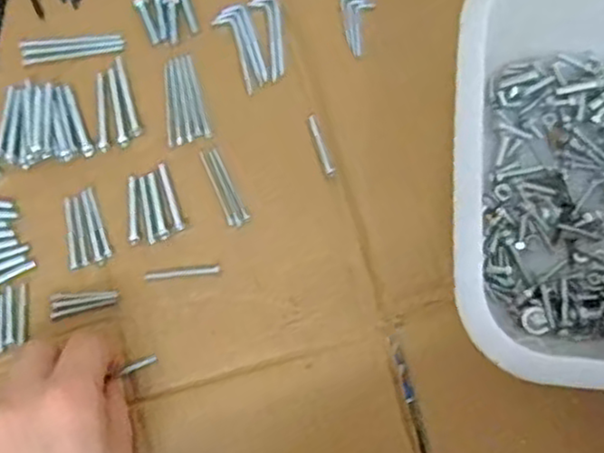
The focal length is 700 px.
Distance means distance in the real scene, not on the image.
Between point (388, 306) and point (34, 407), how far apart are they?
0.193 metres

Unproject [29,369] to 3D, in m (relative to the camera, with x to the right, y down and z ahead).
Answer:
(-0.126, 0.066, 0.318)

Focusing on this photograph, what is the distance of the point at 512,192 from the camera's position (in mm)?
397

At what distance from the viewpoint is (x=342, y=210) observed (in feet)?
1.318

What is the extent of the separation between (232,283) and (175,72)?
0.129 meters

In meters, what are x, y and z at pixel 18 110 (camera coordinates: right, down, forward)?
(-0.165, -0.067, 0.399)

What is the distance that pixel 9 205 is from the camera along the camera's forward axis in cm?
38.8

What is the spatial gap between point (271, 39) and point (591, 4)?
0.580 feet

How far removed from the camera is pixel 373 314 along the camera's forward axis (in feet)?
1.286

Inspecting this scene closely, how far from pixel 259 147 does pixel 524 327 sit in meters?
0.176

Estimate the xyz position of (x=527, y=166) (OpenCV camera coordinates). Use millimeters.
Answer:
(127, -34, 401)

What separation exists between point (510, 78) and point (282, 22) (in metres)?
0.137

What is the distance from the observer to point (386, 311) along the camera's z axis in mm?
392

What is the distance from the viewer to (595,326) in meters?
0.380

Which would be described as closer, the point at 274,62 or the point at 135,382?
the point at 135,382

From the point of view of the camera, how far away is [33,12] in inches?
16.32

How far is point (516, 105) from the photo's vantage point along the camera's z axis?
1.332 feet

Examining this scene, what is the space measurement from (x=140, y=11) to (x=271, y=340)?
208mm

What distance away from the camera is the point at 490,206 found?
39.7cm
